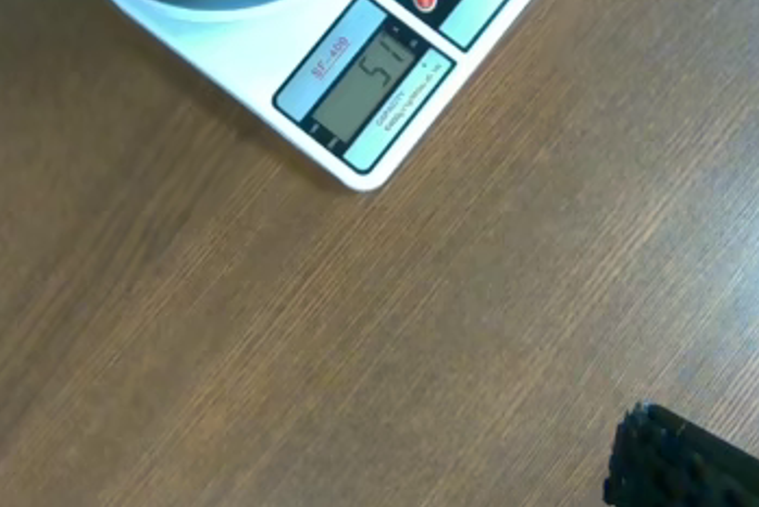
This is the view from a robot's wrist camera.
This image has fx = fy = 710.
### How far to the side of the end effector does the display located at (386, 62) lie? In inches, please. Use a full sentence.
The side offset from the fingertips to the display located at (386, 62) works out to 1.6 inches right.

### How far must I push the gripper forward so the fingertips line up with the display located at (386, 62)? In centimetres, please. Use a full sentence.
Ignoring sideways offset, the display located at (386, 62) is ahead of the fingertips along the gripper's axis by 24.3 centimetres.

